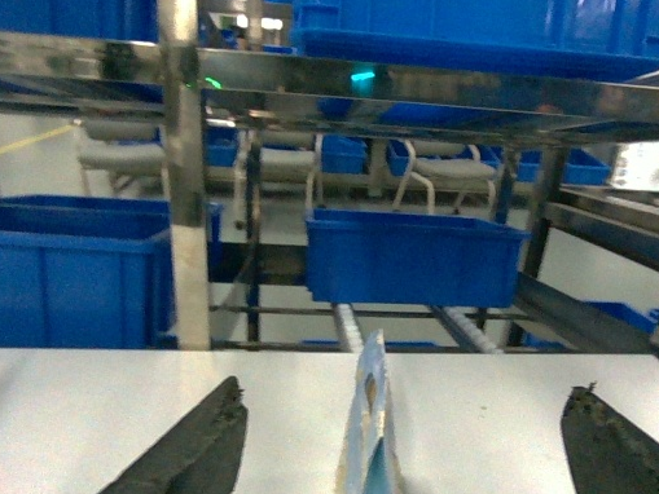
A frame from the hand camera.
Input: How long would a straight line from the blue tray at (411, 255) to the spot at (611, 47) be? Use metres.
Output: 0.596 m
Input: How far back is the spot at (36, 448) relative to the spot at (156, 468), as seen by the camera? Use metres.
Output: 0.413 m
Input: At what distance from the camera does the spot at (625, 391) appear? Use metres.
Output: 0.619 m
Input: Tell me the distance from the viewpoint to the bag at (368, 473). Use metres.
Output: 0.324 m
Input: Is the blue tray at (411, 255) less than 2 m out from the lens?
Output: yep
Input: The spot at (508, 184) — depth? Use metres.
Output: 1.333 m
